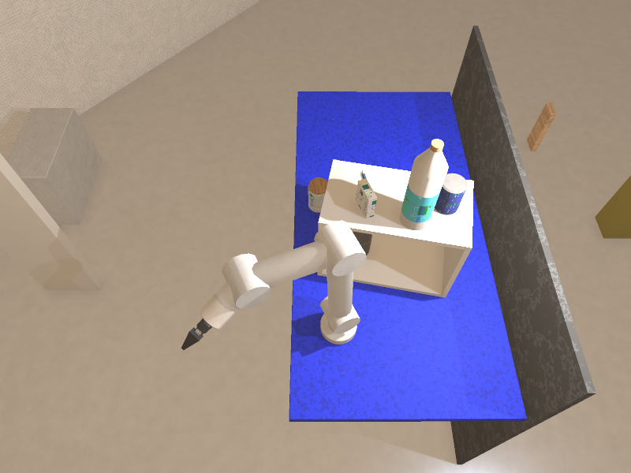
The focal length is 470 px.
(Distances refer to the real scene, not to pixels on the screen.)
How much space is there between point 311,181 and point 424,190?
0.594 m

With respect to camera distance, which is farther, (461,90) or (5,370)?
(5,370)

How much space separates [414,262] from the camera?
166.6 cm

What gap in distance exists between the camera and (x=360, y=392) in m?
1.435

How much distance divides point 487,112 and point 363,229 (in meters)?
0.774

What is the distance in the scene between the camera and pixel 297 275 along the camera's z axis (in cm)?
110.4

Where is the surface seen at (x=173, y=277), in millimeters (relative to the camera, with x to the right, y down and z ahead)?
(-795, 228, 2650)

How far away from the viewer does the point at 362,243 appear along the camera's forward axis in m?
1.705

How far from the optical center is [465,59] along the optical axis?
2012 mm

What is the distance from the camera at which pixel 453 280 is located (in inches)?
59.20

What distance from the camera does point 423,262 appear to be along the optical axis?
1668 mm

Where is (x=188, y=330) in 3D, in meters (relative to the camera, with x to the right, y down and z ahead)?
(-0.668, 0.494, 2.477)

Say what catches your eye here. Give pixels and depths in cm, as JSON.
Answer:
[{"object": "box", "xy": [366, 198], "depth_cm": 133.1}, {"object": "bottle", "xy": [423, 187], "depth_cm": 120.8}, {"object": "can", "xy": [451, 194], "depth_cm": 131.6}, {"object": "jar", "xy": [316, 193], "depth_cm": 170.5}]

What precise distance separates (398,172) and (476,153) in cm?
55.5

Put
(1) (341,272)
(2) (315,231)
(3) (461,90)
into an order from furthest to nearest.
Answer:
(3) (461,90) > (2) (315,231) > (1) (341,272)

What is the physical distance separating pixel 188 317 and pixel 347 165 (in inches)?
56.63

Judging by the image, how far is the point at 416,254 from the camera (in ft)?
5.529

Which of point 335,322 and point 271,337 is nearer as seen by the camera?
point 335,322
